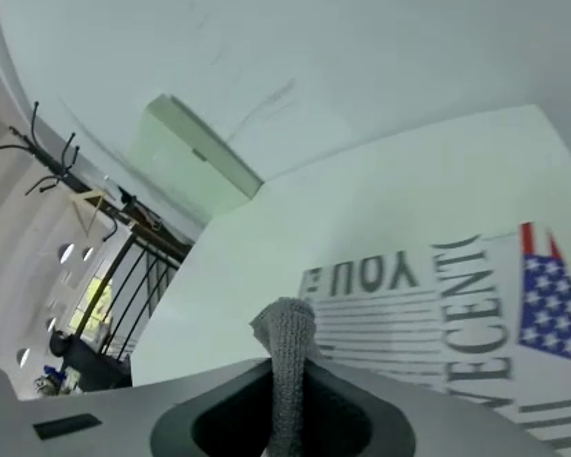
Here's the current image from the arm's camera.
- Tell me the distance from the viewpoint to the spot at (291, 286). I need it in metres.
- About 0.224 m.
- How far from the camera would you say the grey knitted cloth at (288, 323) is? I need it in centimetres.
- About 9.1 cm.
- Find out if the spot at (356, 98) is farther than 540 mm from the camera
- No.
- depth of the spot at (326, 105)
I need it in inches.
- About 11.9 in.
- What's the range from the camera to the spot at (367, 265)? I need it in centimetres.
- About 13.1 cm.
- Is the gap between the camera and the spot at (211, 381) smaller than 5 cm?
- No.
